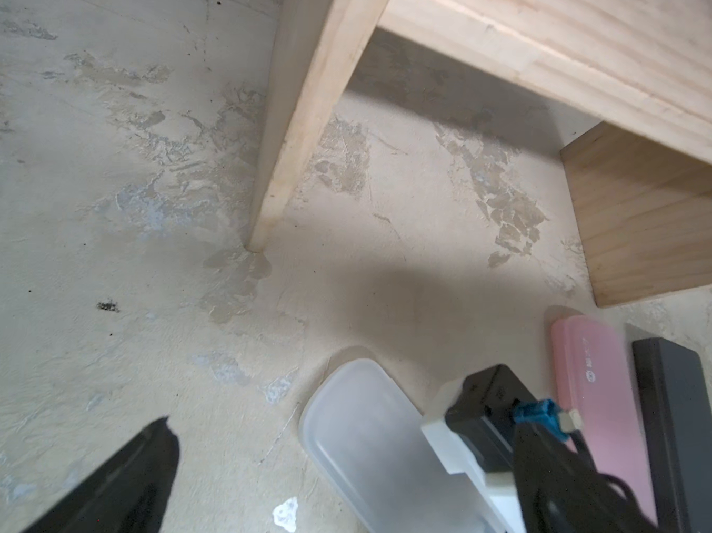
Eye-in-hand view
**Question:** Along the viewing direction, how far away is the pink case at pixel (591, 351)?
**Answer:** The range from the camera to the pink case at pixel (591, 351) is 342 mm.

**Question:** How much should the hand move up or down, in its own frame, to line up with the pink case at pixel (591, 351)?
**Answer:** The TCP, moving up or down in the gripper frame to center on the pink case at pixel (591, 351), needs to go 158 mm down.

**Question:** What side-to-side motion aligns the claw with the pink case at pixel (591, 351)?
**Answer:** For the fingers to line up with the pink case at pixel (591, 351), the hand should shift 236 mm right.

